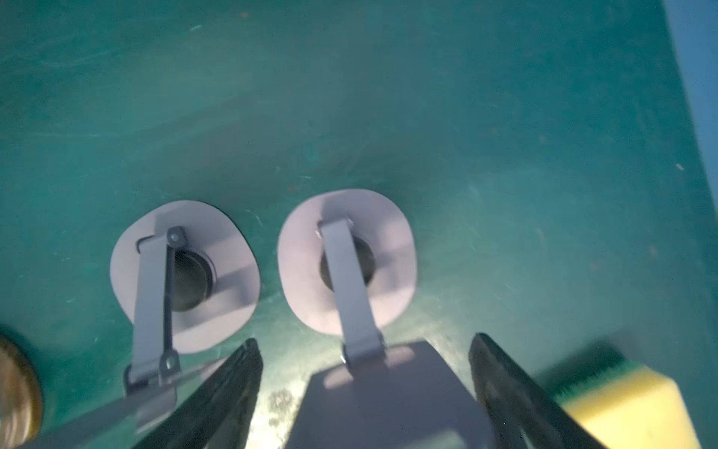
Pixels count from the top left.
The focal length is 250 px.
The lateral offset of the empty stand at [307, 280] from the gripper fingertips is 3cm left.
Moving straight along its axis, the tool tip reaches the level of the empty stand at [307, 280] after 6cm.
